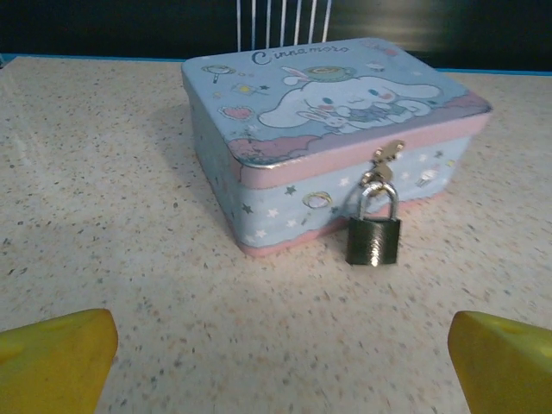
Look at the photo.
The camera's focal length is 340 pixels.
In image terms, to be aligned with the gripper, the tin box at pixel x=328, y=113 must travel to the left.
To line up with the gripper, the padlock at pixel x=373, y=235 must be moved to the left in this image.
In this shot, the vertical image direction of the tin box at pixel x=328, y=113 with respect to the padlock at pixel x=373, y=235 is up.
